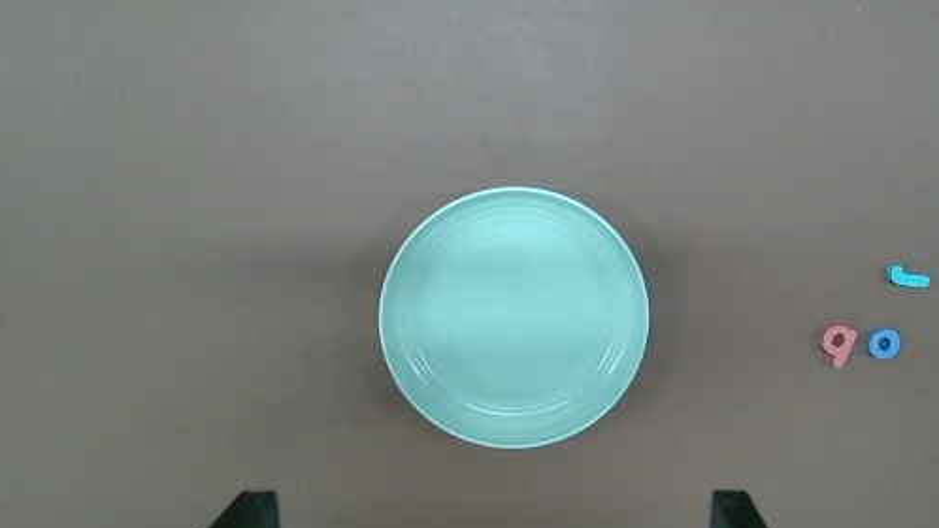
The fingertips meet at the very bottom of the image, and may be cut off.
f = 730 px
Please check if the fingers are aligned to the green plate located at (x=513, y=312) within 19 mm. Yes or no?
no
